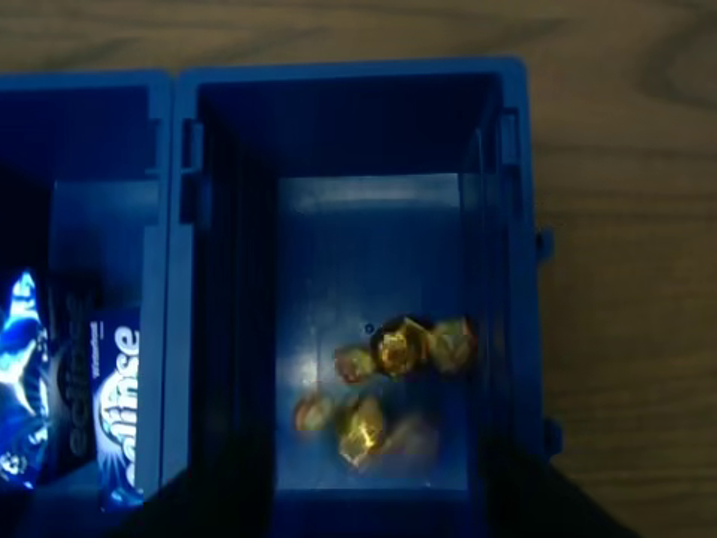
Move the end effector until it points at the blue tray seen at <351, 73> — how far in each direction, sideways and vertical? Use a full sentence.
The gripper is lined up with the blue tray seen at <351, 73> once it moves 0.9 cm left and 5.8 cm up.

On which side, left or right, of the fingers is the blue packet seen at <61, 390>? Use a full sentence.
Compared with the jaws, the blue packet seen at <61, 390> is off to the left.

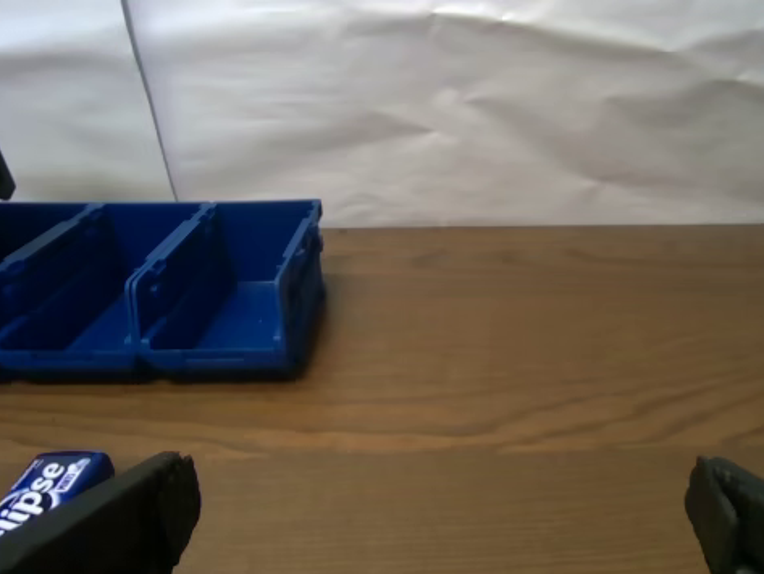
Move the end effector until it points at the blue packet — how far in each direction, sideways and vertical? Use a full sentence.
The gripper is lined up with the blue packet once it moves 20.8 cm left and 13.9 cm down.

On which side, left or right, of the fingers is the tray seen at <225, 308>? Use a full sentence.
Compared with the jaws, the tray is off to the left.

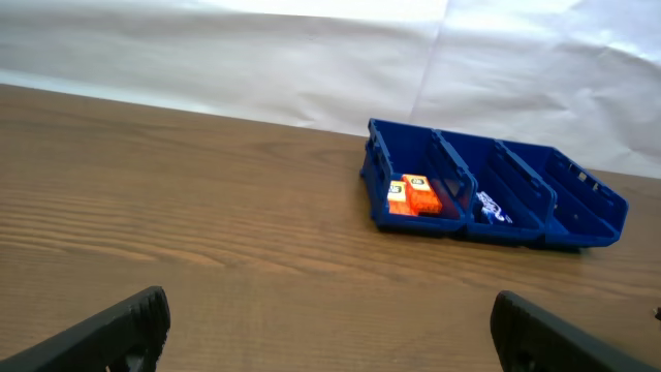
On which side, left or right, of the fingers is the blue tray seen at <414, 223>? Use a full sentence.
Compared with the jaws, the blue tray is off to the right.

